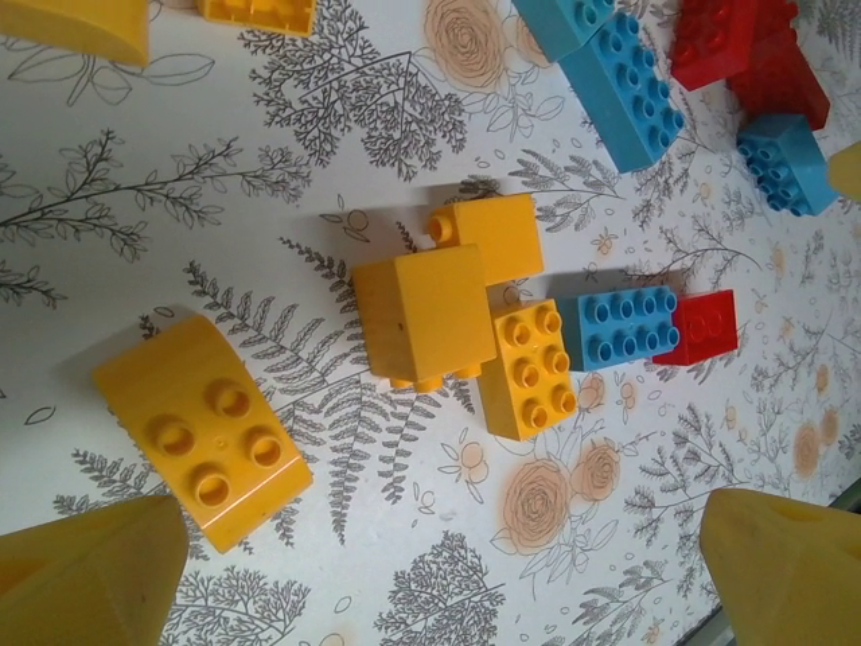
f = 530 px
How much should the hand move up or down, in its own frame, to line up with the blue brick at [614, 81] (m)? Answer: It's 0.068 metres up.
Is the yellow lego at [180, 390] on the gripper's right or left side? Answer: That's left.
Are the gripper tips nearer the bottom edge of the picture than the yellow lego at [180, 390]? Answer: Yes.
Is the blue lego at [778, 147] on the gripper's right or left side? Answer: That's right.
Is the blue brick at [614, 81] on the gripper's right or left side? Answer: That's right.
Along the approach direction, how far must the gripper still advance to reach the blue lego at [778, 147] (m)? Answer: Something like 0.242 metres.
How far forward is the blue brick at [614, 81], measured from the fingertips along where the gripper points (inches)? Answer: 7.1 inches forward.
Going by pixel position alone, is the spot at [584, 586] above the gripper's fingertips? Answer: No.
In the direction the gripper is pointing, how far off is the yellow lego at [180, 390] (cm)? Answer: Roughly 4.3 centimetres ahead of the tips.
